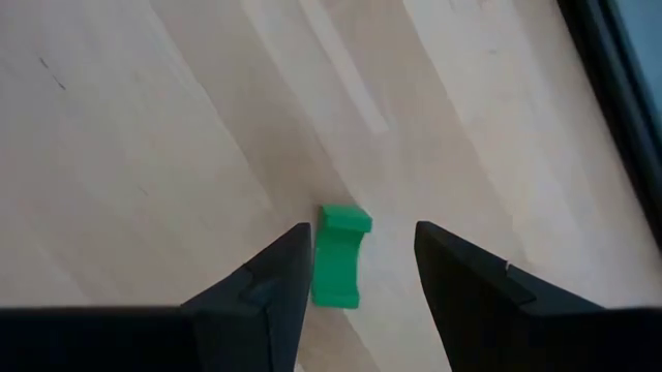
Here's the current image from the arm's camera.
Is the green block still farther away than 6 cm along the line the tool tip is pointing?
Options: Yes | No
Yes
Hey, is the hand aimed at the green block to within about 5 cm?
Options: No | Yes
Yes
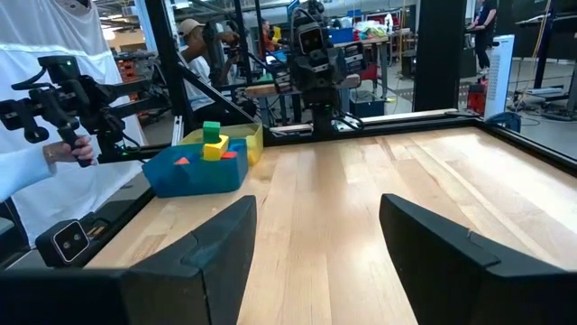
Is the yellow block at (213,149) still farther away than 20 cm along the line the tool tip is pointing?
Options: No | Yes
Yes
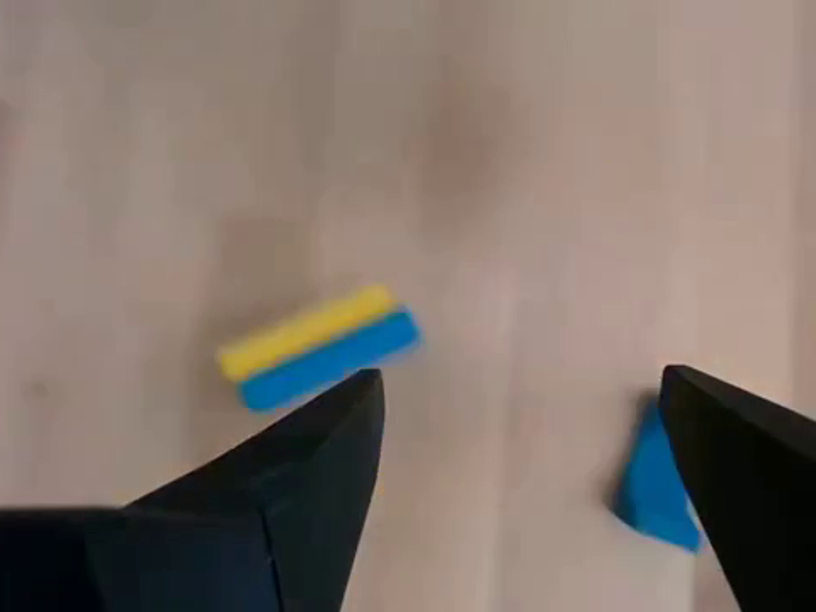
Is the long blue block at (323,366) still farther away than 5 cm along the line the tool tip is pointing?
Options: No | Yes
Yes
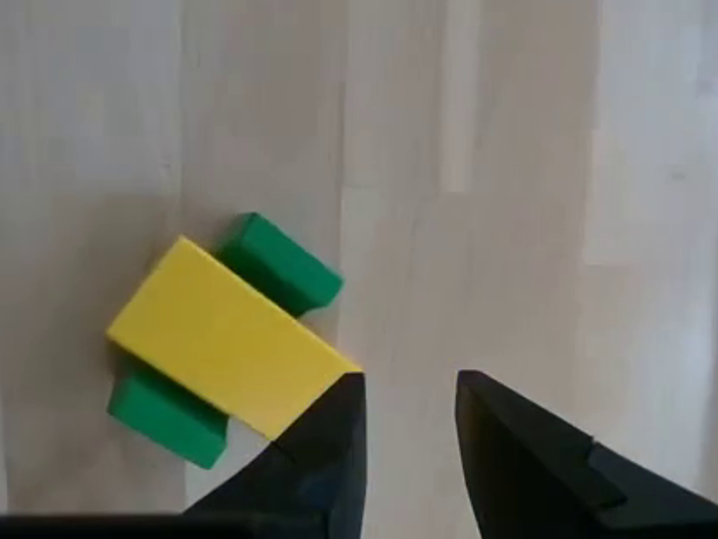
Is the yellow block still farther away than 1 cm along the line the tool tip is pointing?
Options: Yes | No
Yes
